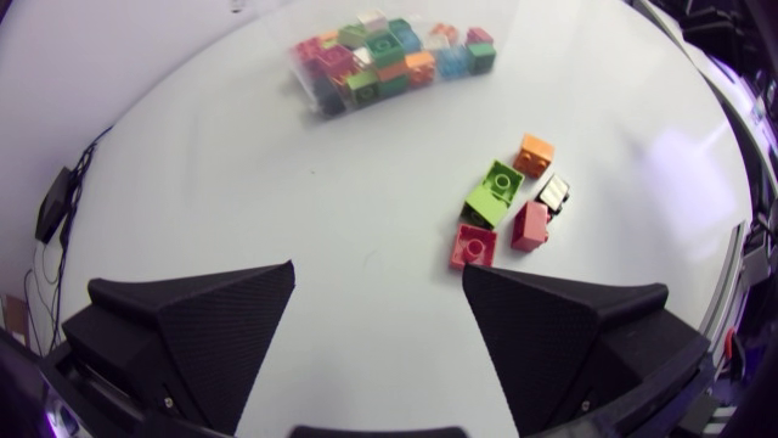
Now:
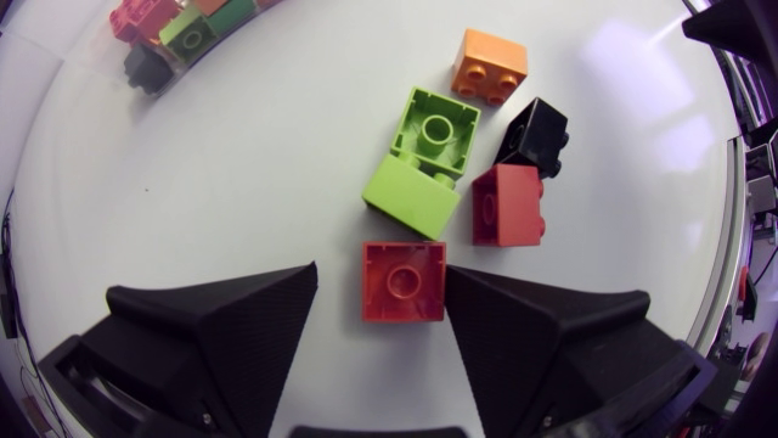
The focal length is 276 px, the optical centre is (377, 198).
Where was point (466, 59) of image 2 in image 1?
[522, 149]
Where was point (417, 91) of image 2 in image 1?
[496, 161]
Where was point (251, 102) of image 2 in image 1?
[401, 145]
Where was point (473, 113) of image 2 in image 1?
[520, 177]
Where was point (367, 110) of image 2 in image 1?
[467, 167]
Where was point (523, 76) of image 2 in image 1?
[549, 162]
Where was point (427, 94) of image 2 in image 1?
[500, 163]
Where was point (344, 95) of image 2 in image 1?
[456, 156]
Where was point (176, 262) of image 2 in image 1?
[326, 219]
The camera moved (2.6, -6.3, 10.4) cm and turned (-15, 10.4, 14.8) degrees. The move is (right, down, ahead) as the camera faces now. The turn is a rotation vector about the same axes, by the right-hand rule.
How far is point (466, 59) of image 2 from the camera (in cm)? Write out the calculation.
Same point in image 1: (522, 149)
Lens distortion: too large to triangulate
Depth: about 10.6 cm
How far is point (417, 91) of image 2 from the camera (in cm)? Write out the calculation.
Same point in image 1: (496, 161)
Lens distortion: too large to triangulate
Depth: about 11.2 cm
